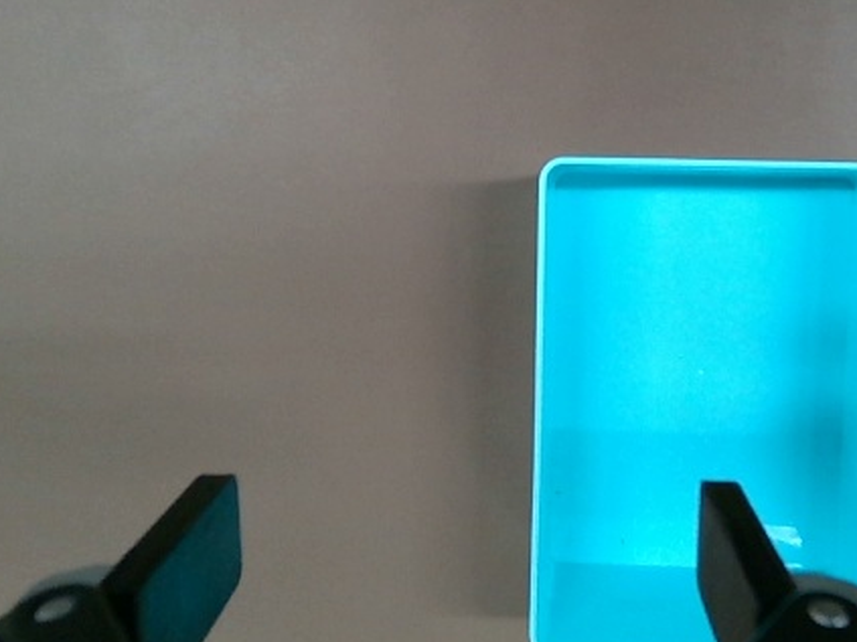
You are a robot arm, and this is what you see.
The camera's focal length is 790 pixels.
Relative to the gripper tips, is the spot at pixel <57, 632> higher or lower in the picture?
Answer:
The spot at pixel <57, 632> is lower in the picture.
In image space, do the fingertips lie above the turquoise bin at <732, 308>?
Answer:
No.
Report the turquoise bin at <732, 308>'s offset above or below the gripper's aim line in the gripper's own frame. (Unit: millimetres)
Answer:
It's 62 millimetres down in the gripper's frame.
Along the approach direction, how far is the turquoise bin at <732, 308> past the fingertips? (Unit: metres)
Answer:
I'd say 0.411 metres.
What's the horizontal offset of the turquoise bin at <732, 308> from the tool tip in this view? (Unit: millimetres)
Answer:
166 millimetres right, roughly.
